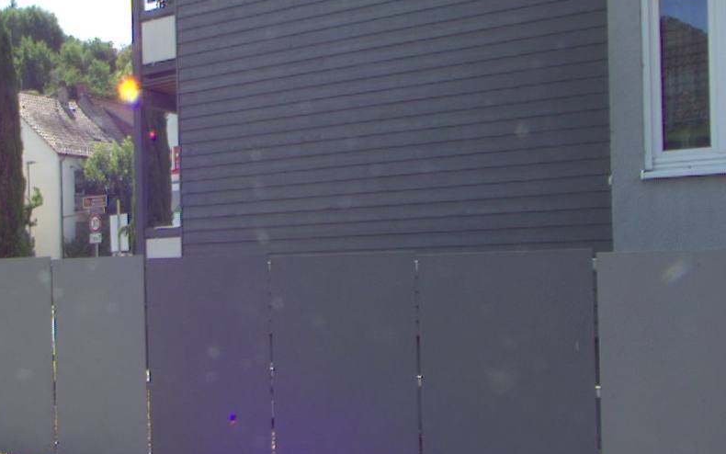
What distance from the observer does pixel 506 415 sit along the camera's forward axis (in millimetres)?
4869

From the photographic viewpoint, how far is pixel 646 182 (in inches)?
259

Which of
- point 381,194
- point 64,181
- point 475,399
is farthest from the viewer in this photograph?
point 64,181

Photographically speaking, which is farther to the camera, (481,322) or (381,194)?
(381,194)

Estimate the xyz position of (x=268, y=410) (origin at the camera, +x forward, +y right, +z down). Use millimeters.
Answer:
(5324, -561, 1048)

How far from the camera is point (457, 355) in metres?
4.96

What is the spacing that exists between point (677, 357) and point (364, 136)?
4539mm

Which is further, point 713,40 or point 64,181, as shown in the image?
point 64,181

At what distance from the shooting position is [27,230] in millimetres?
11490

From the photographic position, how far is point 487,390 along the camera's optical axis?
4.91 metres

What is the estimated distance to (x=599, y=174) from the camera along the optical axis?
25.9 ft

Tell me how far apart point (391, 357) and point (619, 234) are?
336cm

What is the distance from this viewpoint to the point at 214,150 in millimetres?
9297

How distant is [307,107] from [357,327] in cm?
413

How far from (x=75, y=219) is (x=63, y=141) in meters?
4.47

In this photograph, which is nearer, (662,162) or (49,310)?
(49,310)

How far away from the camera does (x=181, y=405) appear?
5584mm

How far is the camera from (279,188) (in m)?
9.03

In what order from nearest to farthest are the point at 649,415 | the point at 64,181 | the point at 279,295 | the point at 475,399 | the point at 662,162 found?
the point at 649,415 < the point at 475,399 < the point at 279,295 < the point at 662,162 < the point at 64,181

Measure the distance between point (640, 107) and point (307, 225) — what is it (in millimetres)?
3343

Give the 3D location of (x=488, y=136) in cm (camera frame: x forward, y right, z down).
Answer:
(826, 105, -75)

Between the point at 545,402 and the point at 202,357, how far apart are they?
79.8 inches

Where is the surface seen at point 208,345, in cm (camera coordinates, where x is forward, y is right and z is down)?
(553, -96, 71)
